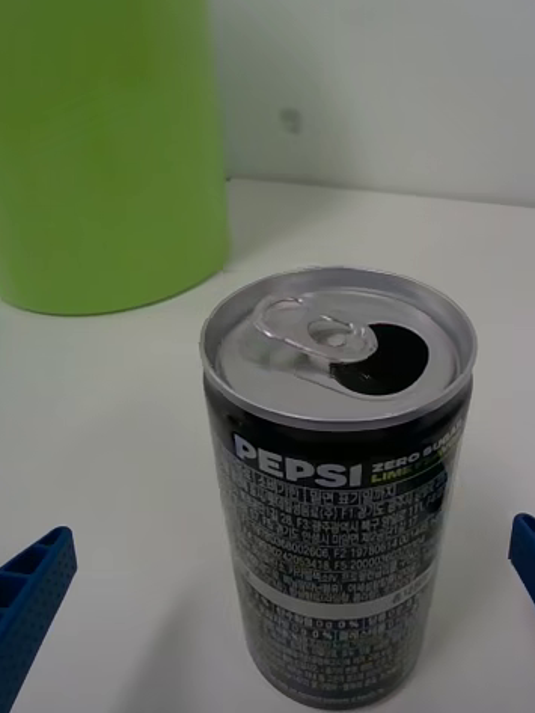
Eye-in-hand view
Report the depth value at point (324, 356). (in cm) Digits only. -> 10.9
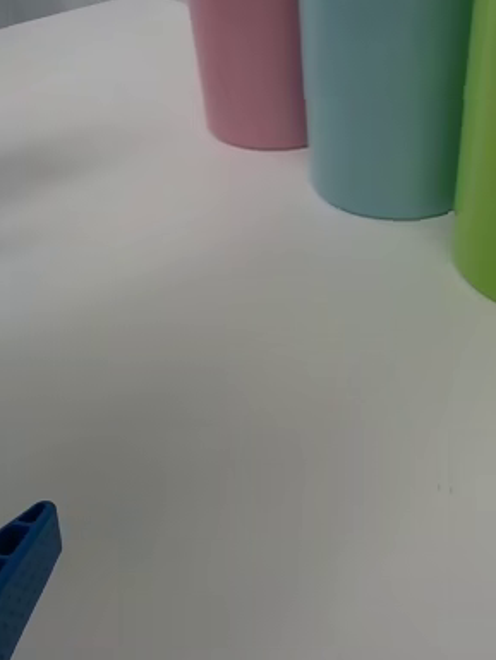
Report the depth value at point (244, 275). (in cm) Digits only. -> 49.3
